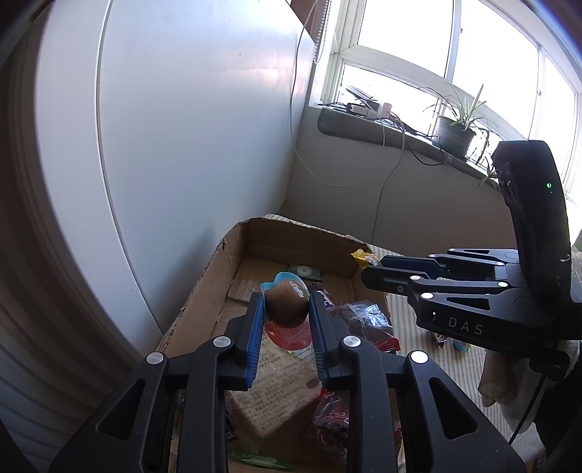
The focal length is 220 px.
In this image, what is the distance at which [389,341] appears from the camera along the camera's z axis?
158 mm

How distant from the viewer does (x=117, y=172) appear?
10.0 cm

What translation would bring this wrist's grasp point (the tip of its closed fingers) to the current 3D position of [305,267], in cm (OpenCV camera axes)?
(2.5, -0.1, 16.4)

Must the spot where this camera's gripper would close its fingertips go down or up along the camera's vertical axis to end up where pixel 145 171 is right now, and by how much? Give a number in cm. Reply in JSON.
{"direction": "up", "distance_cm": 8.2}

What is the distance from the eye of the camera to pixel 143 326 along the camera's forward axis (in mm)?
153

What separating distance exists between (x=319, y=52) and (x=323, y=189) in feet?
1.458

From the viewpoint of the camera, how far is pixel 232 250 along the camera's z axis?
0.254m

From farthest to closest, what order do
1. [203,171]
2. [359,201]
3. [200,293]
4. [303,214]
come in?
[303,214], [359,201], [203,171], [200,293]

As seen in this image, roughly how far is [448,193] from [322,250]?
57.6 centimetres

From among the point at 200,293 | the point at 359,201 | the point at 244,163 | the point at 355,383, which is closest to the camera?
the point at 355,383

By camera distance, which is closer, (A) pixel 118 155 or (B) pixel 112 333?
(A) pixel 118 155

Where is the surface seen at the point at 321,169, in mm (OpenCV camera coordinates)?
(108, -222, 660)

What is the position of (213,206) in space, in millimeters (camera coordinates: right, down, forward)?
(-86, -41, 254)

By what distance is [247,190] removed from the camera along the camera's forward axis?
0.360 meters

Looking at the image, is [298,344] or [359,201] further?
[359,201]

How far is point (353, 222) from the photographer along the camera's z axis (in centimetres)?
72.0

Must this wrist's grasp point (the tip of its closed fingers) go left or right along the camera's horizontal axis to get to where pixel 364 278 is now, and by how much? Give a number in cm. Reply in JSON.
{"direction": "right", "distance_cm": 6.0}

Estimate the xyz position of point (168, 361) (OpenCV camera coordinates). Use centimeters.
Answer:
(-4.3, 4.4, 6.5)

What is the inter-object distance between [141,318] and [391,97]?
1.497 metres

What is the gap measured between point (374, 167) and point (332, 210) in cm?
20.1

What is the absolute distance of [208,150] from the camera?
201 millimetres

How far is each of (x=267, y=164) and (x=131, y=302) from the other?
1.152 feet

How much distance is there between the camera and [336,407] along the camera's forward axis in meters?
0.125

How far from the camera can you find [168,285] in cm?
19.5

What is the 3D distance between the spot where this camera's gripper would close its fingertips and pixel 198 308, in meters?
0.091

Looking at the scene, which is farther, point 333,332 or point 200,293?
point 200,293

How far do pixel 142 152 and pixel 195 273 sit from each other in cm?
16.3
